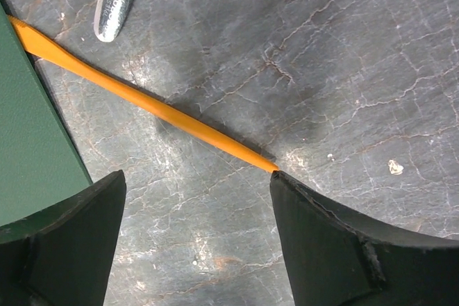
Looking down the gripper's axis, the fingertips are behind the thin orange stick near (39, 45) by 6.1 cm.
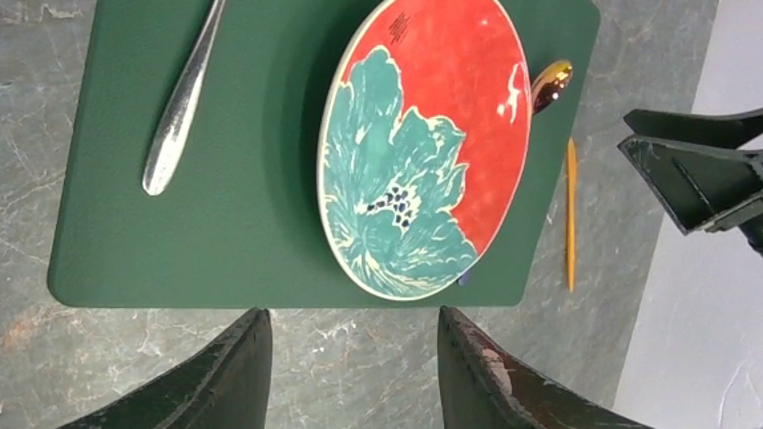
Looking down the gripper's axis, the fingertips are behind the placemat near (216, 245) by 12.3 cm.
